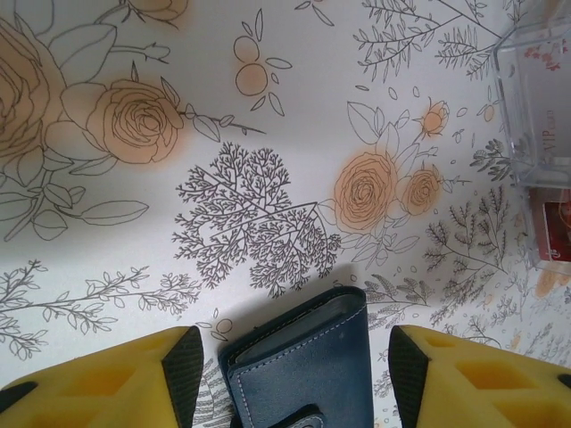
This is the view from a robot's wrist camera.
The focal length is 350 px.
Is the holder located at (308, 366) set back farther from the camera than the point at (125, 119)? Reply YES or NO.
YES
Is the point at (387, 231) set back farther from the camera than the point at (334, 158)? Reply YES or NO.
YES
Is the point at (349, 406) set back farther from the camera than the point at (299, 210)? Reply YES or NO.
YES
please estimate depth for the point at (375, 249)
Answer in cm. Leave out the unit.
18.6
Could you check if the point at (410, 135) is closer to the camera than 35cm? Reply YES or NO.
YES
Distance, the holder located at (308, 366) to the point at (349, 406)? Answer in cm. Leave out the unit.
4.9
